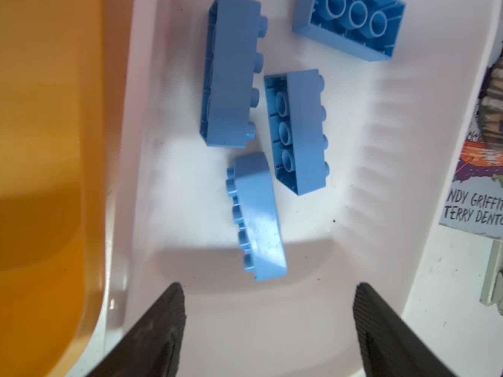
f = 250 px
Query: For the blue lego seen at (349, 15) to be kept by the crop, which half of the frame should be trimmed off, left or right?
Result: left
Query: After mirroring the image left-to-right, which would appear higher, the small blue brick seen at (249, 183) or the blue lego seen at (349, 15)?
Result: the blue lego
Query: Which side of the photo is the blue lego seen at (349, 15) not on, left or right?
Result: left
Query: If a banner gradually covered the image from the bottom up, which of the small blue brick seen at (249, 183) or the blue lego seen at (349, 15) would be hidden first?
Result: the small blue brick
